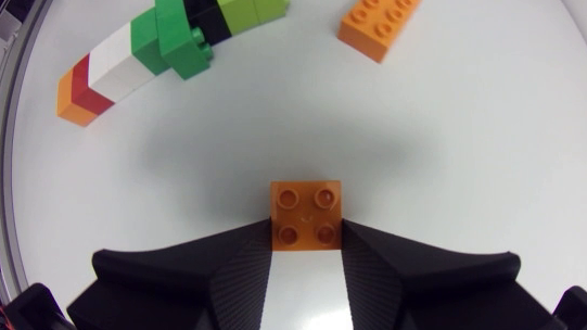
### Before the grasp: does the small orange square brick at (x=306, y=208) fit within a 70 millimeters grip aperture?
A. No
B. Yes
B. Yes

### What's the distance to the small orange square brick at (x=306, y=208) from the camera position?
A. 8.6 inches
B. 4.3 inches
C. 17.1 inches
B. 4.3 inches

